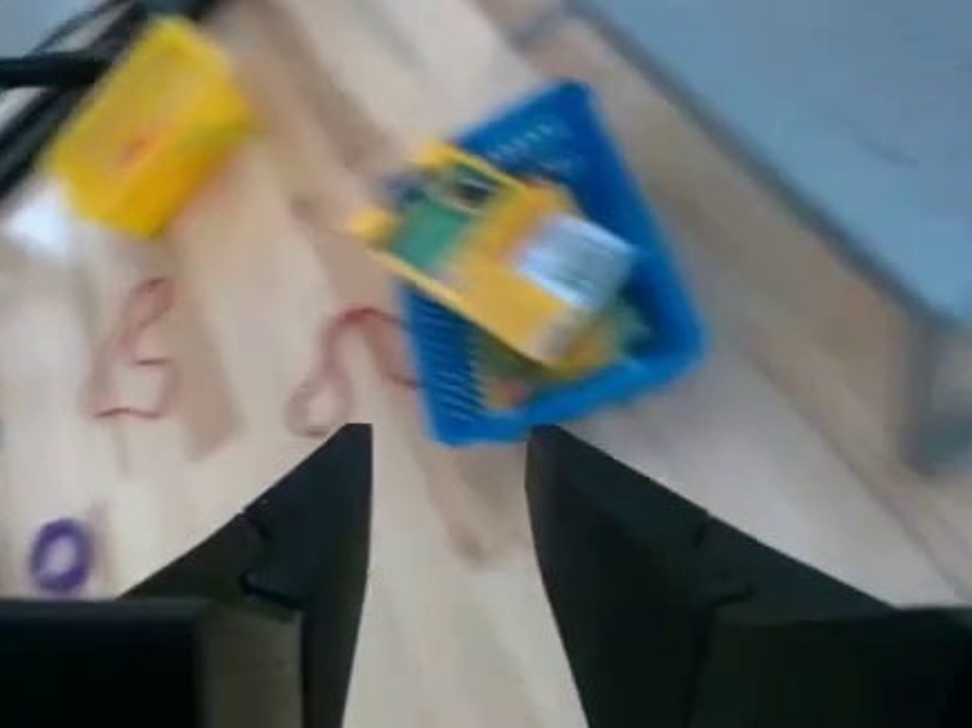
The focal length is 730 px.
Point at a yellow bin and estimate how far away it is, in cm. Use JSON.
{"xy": [169, 86], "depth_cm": 58.5}
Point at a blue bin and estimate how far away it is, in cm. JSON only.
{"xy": [543, 142], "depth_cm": 36.1}
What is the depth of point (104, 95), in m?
0.568
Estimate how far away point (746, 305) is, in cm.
31.9
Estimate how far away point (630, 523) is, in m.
0.072
